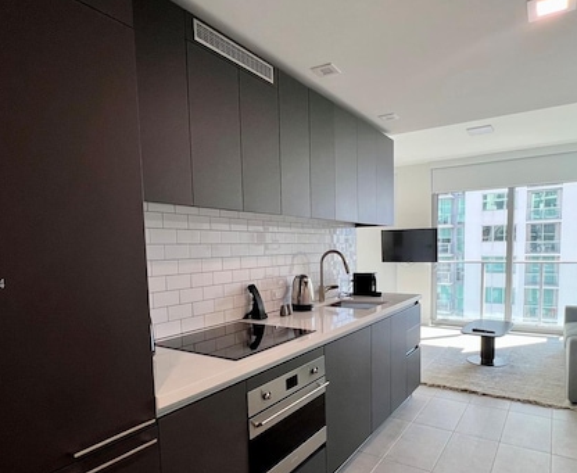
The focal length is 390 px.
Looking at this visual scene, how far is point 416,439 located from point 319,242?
1.73 m

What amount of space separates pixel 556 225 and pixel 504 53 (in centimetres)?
456

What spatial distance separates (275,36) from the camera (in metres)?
2.03

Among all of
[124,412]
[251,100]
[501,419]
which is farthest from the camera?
[501,419]

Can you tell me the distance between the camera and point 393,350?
284cm

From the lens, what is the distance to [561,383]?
373 centimetres

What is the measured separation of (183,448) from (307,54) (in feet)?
6.56

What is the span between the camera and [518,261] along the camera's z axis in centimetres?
607

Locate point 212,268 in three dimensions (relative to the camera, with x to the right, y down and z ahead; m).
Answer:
(-0.45, 0.20, 2.27)

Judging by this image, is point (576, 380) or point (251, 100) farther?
point (576, 380)

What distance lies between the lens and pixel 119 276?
105 centimetres

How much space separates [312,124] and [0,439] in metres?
2.33

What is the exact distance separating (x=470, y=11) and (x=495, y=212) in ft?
16.5

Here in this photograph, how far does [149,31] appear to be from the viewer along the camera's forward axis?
158cm

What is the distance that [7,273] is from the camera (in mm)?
817

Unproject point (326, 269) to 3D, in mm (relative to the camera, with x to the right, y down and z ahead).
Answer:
(332, 317, 3509)

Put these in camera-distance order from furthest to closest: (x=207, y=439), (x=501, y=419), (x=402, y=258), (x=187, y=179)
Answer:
(x=402, y=258) → (x=501, y=419) → (x=187, y=179) → (x=207, y=439)

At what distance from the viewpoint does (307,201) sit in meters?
2.56

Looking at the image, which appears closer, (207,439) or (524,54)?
(207,439)

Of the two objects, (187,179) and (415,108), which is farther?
(415,108)

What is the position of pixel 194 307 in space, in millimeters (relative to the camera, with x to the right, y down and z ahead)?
(-531, 403, 2116)

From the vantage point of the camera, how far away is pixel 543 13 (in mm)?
1884

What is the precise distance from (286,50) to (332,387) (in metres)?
1.80
